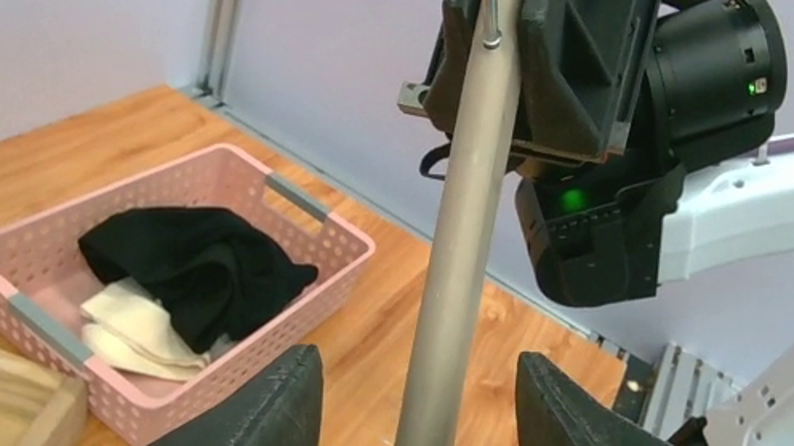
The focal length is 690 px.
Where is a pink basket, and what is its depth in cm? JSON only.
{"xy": [164, 406], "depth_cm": 47.9}
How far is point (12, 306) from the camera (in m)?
0.50
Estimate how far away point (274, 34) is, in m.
0.93
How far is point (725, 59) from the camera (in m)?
0.30
